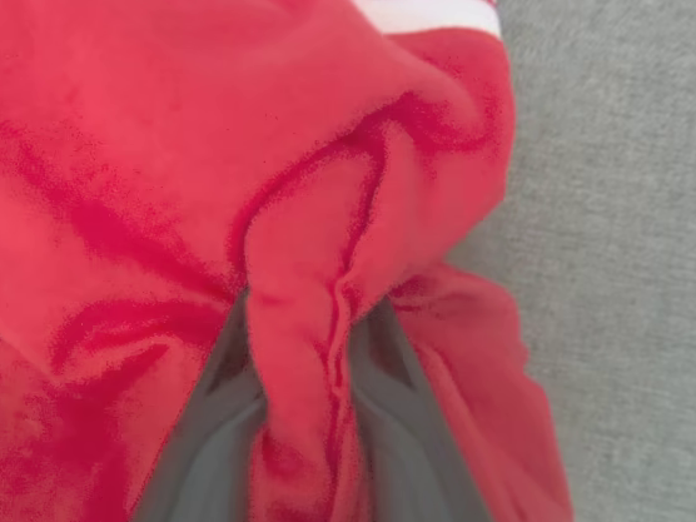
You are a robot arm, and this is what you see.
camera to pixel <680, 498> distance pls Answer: 14.4 cm, roughly.
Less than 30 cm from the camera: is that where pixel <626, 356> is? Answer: Yep.
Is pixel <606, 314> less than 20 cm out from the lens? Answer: Yep.
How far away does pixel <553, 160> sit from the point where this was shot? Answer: 14.7 cm or so.
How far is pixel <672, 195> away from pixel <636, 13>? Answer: Close to 4.5 cm.
